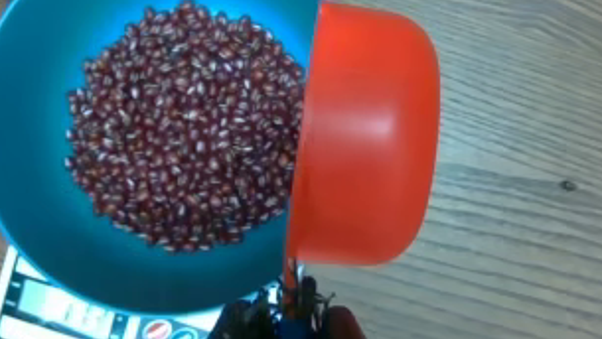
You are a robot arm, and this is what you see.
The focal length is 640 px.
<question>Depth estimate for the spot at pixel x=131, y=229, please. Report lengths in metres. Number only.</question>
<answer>0.32</answer>
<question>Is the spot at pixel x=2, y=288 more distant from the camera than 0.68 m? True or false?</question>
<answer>false</answer>
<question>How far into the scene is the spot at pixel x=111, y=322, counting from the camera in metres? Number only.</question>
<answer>0.35</answer>
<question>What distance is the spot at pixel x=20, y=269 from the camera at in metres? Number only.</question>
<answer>0.35</answer>
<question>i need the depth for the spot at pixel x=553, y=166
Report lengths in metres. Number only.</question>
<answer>0.36</answer>
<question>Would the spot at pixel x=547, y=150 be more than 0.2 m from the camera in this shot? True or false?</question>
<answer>true</answer>
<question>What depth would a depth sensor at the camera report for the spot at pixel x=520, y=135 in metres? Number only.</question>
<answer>0.36</answer>
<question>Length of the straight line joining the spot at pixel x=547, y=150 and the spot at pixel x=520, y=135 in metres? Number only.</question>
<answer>0.02</answer>
